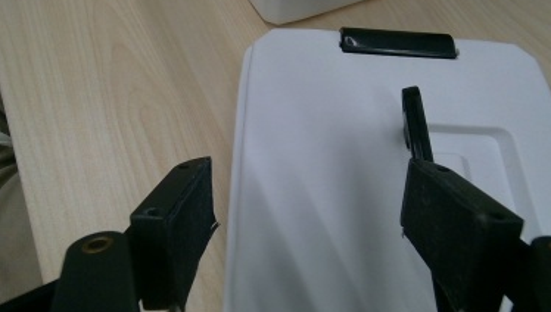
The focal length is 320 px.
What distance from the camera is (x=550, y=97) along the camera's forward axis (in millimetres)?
177

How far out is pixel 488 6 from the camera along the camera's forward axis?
245mm

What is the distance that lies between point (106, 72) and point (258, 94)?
0.341 feet

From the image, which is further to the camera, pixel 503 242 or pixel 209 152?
pixel 209 152

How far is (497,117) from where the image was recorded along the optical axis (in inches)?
6.75

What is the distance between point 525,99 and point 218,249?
0.19 metres

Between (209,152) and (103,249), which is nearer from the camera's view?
(103,249)

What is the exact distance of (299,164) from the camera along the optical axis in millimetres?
156

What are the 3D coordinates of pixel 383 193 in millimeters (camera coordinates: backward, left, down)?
(-153, -52, 18)

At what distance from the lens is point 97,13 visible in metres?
0.22

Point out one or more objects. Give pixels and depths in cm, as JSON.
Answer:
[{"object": "black latch", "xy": [397, 43], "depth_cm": 18.3}]

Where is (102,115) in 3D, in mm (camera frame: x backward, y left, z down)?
(-189, 103, -24)

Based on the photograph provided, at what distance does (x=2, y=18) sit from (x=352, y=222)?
257 millimetres

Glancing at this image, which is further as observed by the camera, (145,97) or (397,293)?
(145,97)

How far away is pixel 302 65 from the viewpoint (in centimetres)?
17.7

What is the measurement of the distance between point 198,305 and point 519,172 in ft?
0.57

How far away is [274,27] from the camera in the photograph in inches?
8.74

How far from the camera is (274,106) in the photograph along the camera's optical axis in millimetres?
167
